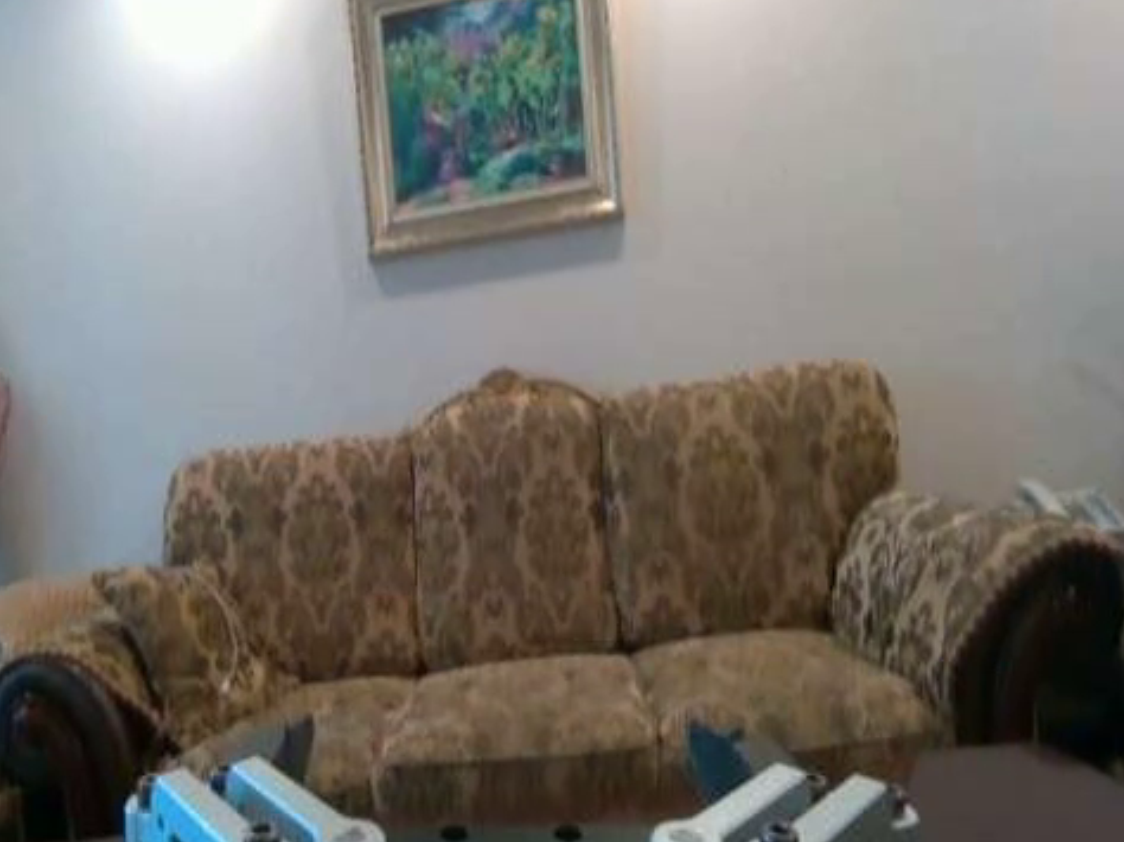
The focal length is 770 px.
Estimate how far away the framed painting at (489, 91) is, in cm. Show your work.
Actual size ≈ 76.5 cm
Edge pixels: (360, 103), (610, 81)
Size in pixels = √((610 - 360)² + (103 - 81)²) = 251 px
Distance = focal length × actual size / size in pixels = 770 × 76.5 / 251 = 234.7 cm
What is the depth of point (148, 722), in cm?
168.2
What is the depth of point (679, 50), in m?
2.276
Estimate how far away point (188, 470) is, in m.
2.240
